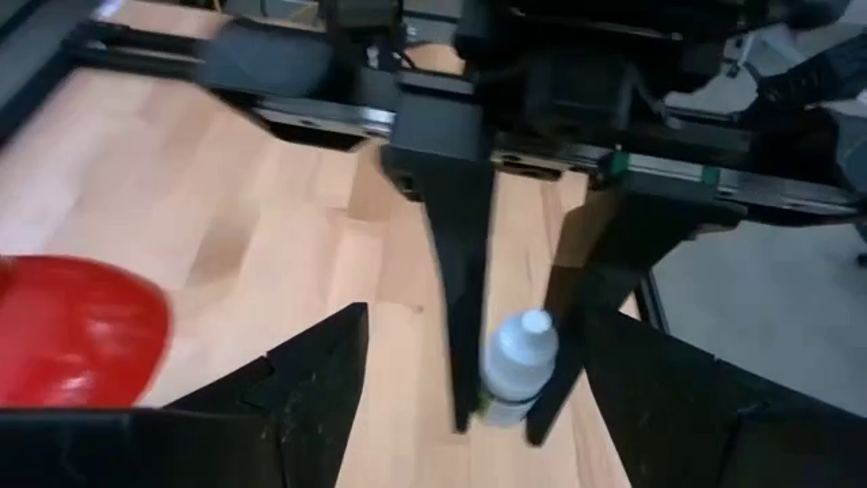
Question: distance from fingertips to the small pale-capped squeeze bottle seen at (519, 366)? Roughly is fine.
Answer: Roughly 0.02 m.

